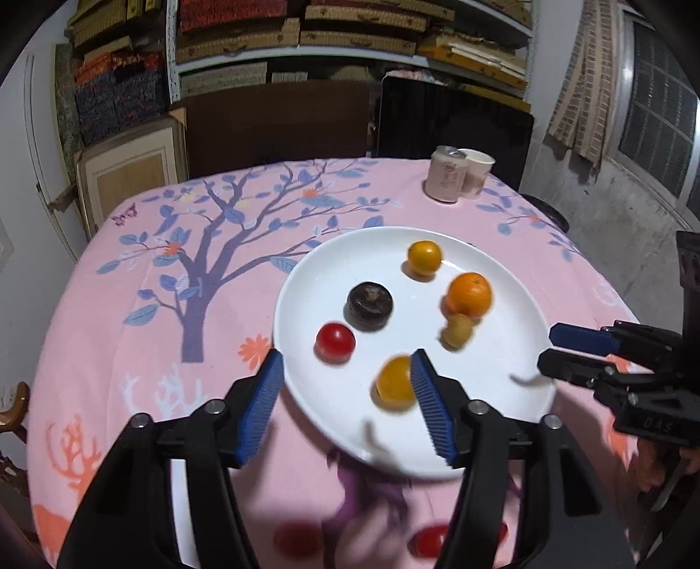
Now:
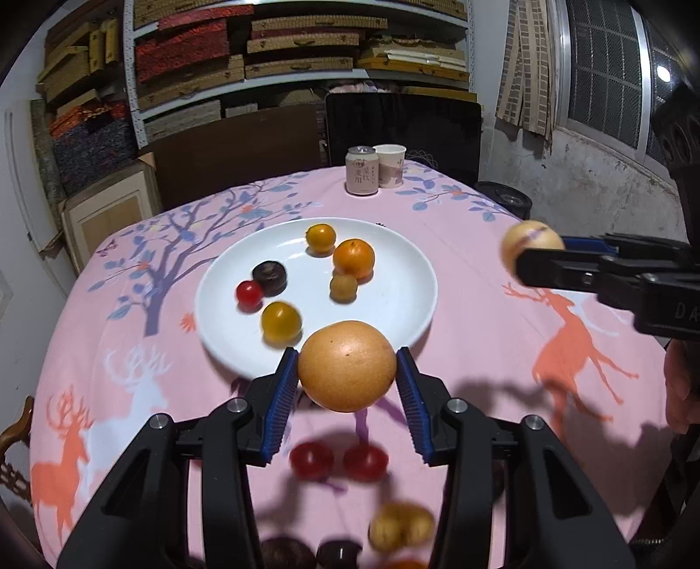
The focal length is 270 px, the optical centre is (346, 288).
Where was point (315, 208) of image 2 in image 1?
[395, 208]
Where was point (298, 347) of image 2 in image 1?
[415, 409]
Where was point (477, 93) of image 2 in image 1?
[531, 104]
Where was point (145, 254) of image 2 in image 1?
[176, 232]
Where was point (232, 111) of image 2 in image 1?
[279, 76]
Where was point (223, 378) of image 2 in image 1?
[314, 445]
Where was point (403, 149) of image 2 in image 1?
[490, 160]
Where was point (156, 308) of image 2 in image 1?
[198, 320]
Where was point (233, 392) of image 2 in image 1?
[330, 465]
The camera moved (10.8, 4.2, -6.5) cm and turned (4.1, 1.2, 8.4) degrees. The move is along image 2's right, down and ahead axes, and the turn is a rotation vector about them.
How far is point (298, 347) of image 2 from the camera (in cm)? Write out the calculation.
Same point in image 1: (415, 409)
Lens distortion: too large to triangulate
Depth by eye ≈ 24.5 cm
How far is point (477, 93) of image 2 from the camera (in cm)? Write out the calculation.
Same point in image 1: (531, 104)
Lens distortion: too large to triangulate
Depth by eye ≈ 125.4 cm
